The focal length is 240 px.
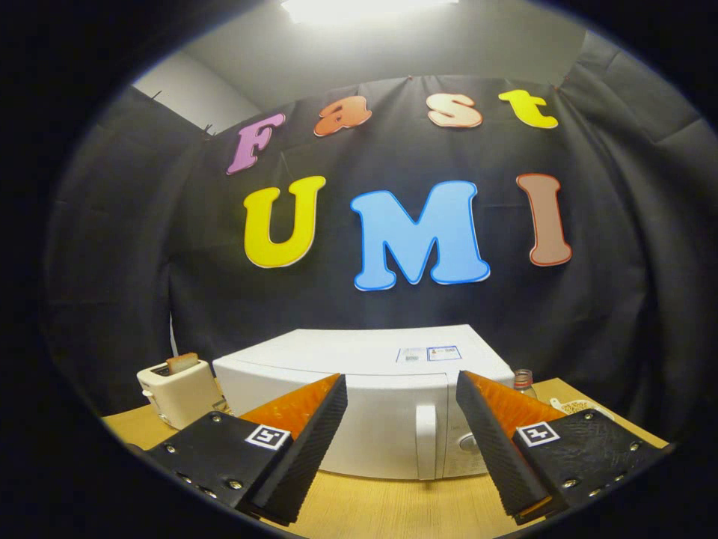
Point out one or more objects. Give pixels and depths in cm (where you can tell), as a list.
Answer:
- clear bottle (525,382)
- small cream toaster (179,394)
- round knob (469,441): 19.1 cm
- microwave (367,388): 22.5 cm

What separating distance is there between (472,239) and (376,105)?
64.3cm

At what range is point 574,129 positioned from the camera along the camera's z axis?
1.510 ft

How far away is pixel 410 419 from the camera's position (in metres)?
0.211

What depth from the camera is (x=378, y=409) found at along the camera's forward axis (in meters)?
0.220

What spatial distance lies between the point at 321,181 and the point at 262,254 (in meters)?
0.304

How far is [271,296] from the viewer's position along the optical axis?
27.17 inches

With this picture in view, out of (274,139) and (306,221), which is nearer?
(306,221)

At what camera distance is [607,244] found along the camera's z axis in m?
0.415

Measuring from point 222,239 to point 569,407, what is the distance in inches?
44.41

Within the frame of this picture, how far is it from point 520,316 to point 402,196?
0.463m

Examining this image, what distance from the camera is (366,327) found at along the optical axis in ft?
1.978

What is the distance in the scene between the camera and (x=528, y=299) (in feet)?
1.622

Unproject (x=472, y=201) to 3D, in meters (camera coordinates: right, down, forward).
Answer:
(0.275, -0.201, 0.544)

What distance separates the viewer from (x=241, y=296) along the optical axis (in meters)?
0.720

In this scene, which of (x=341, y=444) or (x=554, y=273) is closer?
(x=341, y=444)

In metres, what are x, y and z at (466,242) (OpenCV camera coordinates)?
(0.252, -0.077, 0.540)
